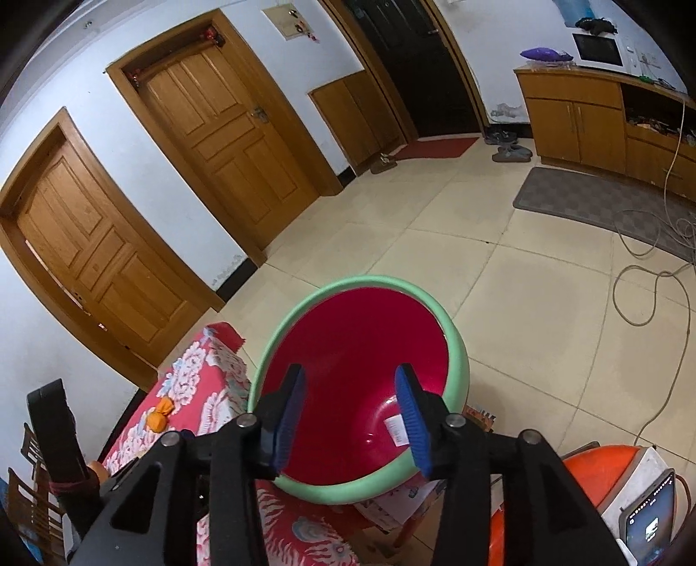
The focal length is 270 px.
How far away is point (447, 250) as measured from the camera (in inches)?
41.91

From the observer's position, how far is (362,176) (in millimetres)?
2151

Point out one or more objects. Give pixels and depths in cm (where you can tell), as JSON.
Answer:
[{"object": "white medicine box", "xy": [394, 429], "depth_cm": 38.7}, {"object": "orange wrapped ball", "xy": [158, 415], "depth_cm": 30.4}, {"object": "phone", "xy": [644, 518]}]

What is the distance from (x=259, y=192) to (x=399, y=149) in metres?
1.370

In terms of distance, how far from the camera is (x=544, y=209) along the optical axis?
90.8cm

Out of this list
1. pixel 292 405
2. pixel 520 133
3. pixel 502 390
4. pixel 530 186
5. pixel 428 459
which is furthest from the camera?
pixel 520 133

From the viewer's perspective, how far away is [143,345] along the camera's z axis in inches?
65.91

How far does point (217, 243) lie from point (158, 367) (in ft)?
3.940

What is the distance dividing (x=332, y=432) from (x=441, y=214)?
1.190m

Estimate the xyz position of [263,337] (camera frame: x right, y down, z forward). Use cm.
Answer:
(-43.8, 18.0, 131.3)

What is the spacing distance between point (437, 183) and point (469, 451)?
66.62 inches

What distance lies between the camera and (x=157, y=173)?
1.230 meters

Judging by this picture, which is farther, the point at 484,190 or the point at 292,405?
the point at 484,190

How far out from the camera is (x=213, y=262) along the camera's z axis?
1682mm

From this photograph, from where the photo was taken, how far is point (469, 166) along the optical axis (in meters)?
1.444

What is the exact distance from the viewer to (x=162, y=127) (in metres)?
1.143

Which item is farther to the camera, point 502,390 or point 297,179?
point 297,179

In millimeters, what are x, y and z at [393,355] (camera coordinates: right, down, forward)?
(65, 76, 379)
